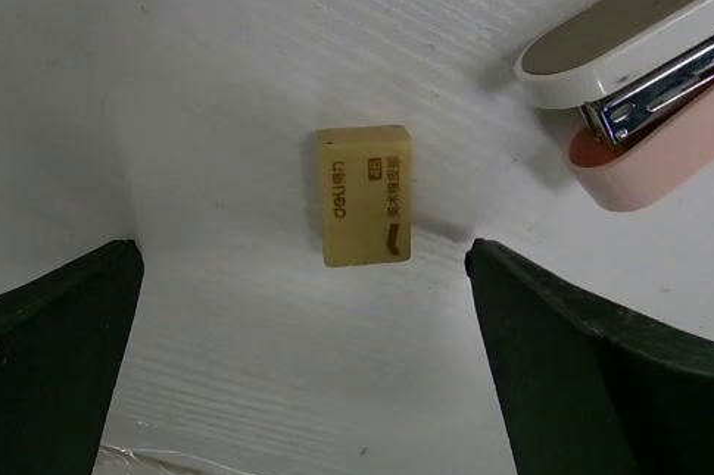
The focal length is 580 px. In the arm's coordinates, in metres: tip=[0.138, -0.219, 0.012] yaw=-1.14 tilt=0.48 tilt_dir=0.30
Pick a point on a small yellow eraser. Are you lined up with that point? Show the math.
Small yellow eraser: at (362, 163)
Going straight down, the gripper lands at: (303, 240)
Gap right in the image ≈ 0.014 m
Gap up in the image ≈ 0.026 m
Image right, in the arm's axes = (cos(yaw), sin(yaw)) = (cos(-1.14), sin(-1.14)) = (0.418, -0.909)
Image up, in the arm's axes = (-sin(yaw), cos(yaw)) = (0.909, 0.418)
Move = gap right × image right + gap up × image up = 0.014 × (0.418, -0.909) + 0.026 × (0.909, 0.418) = (0.029, -0.002) m
Goal = tip + move = (0.138, -0.219) + (0.029, -0.002) = (0.167, -0.221) m
Length of the move = √(0.029² + (-0.002)²) = 0.029 m
Lined up (within 0.02 m)? 0.029 ≥ 0.02, so no
